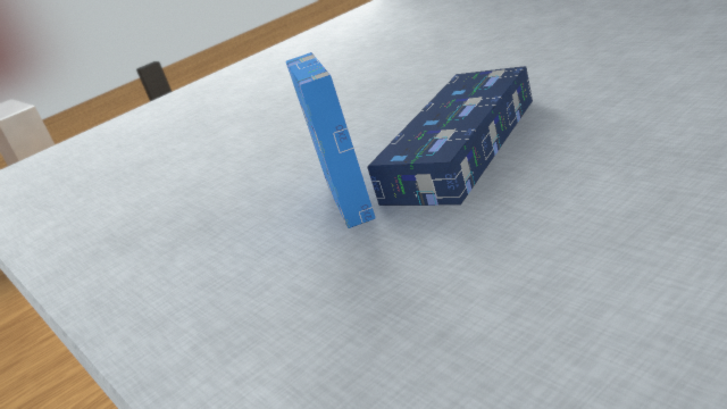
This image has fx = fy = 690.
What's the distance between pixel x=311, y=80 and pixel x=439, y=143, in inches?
4.6
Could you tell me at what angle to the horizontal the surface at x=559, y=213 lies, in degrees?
0
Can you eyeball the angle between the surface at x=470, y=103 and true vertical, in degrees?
90
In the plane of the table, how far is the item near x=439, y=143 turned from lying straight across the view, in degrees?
62
